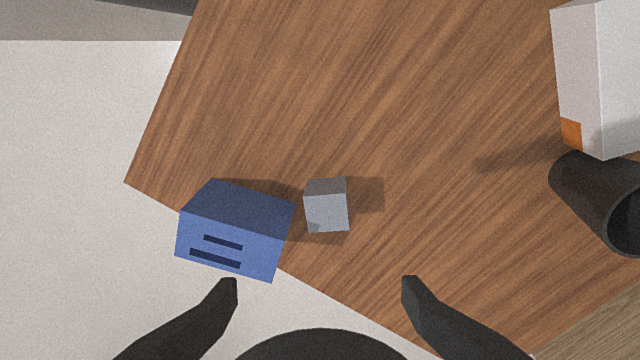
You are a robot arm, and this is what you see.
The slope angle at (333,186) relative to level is 90°.
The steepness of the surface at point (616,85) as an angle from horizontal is 0°.
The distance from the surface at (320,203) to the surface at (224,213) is 8.6 centimeters.
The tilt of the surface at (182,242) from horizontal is 0°.
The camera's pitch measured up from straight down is 24°.
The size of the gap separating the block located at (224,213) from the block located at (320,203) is 1.6 centimeters.
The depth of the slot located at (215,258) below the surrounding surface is 0.9 centimeters.
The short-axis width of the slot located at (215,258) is 0.9 centimeters.
